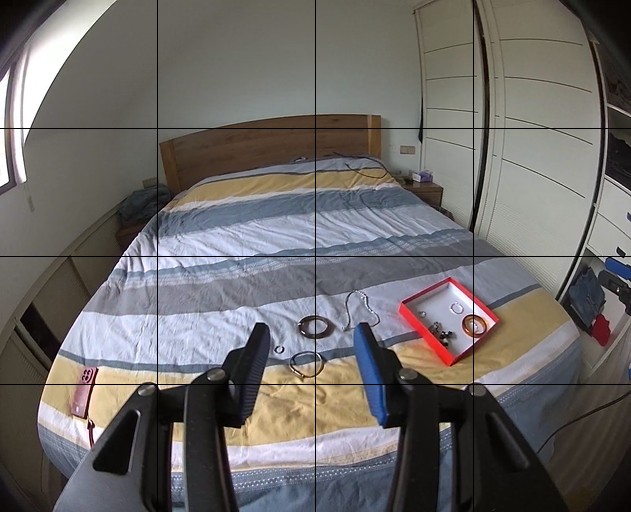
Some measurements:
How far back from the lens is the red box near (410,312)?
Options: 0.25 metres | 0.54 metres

0.54 metres

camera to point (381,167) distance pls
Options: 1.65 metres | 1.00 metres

1.65 metres

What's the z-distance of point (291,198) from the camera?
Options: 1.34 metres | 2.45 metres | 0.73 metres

1.34 metres

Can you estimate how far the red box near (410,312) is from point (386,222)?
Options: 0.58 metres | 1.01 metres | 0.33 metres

0.58 metres

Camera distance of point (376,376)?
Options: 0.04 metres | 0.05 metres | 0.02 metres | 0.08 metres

0.08 metres

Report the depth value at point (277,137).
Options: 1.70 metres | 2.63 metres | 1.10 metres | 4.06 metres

1.70 metres

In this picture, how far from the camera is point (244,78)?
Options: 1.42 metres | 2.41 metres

1.42 metres

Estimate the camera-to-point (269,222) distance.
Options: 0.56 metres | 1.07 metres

1.07 metres

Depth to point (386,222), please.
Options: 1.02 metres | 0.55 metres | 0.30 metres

1.02 metres

